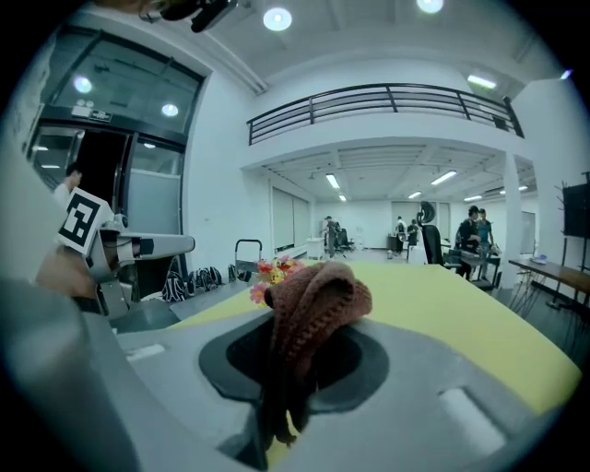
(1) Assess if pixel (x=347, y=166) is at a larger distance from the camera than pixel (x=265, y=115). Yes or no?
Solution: yes
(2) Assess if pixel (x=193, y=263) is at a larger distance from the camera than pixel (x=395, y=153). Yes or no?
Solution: no
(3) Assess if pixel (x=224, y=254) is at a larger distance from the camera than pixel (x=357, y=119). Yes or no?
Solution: yes
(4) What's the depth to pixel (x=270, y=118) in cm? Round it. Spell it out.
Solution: two hundred fifty-two centimetres
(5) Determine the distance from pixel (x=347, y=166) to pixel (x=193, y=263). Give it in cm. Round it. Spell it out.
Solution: three hundred ninety-seven centimetres
